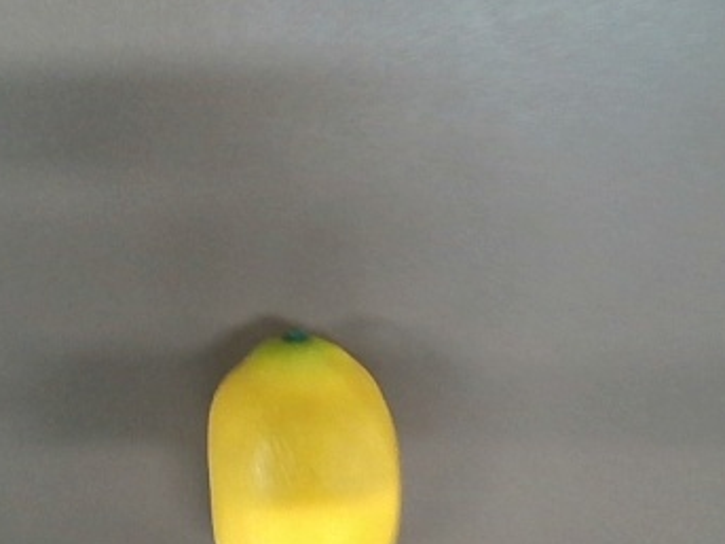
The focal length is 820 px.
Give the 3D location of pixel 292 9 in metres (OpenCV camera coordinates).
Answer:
(-0.022, -0.080, 0.253)

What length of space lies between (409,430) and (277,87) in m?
0.126

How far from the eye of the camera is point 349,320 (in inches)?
10.99

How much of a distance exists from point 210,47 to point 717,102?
0.522 feet

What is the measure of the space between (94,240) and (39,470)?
0.091 metres

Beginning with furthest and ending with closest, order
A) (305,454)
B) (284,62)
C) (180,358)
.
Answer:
1. (180,358)
2. (284,62)
3. (305,454)

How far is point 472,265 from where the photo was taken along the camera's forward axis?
0.275 metres

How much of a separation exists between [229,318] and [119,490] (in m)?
0.080

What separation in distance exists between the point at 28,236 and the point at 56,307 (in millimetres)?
26

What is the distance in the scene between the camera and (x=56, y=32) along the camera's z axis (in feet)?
0.831

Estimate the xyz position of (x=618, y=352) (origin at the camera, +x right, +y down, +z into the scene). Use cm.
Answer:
(8.8, 2.8, 28.4)

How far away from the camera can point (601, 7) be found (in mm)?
256

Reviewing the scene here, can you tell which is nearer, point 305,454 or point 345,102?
point 305,454

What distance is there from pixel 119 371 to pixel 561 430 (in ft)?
0.517

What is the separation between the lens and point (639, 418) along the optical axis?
0.954 ft

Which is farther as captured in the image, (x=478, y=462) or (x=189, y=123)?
(x=478, y=462)

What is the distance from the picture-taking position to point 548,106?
10.35 inches

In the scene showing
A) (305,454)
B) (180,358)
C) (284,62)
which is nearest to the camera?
(305,454)

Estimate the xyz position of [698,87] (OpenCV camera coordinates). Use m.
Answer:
(0.104, -0.057, 0.263)

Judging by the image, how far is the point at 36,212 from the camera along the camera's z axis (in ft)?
0.876

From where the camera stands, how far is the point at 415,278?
0.276 meters

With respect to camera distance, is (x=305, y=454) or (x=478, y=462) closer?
(x=305, y=454)

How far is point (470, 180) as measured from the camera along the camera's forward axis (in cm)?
26.8
